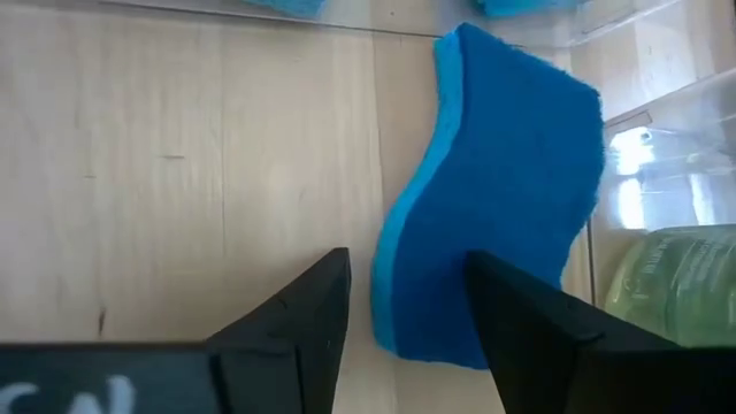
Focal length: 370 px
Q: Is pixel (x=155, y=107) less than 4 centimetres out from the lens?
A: no
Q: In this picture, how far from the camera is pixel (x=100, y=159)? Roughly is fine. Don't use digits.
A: eight centimetres
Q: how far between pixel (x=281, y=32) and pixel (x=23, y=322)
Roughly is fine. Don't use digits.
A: nine centimetres
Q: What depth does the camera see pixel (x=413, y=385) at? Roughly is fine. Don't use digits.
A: eleven centimetres
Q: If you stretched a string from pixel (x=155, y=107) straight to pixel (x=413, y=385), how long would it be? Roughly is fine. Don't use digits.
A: ten centimetres
